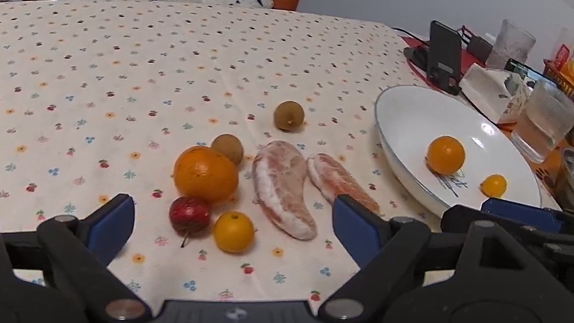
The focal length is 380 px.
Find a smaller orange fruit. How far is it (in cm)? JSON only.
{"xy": [234, 232], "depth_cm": 21.6}
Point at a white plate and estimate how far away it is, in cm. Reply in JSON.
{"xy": [410, 114], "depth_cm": 37.7}
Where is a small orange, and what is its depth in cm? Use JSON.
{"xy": [446, 152], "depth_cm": 30.5}
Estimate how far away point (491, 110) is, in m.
0.449
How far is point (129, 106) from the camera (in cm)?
31.9
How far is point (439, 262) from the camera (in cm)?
8.5
